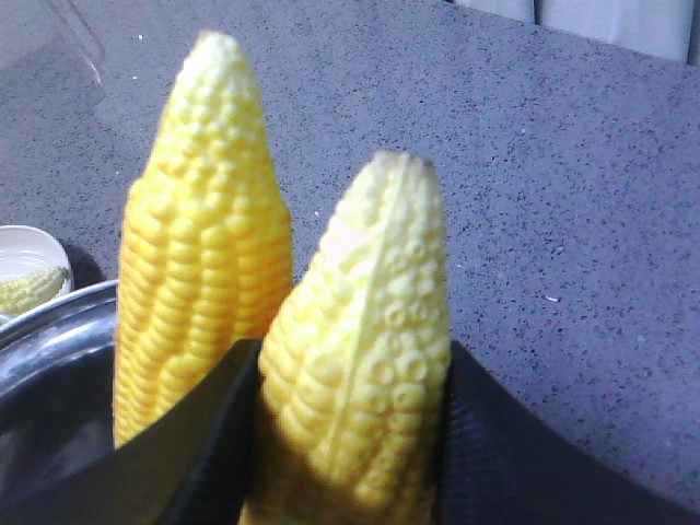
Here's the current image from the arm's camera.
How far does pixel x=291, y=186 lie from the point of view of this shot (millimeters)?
about 408 millimeters
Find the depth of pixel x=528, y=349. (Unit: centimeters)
about 28.7 centimeters
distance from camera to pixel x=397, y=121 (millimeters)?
about 422 millimeters
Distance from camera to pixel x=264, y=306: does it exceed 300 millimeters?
no
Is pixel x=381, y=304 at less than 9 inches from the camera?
yes
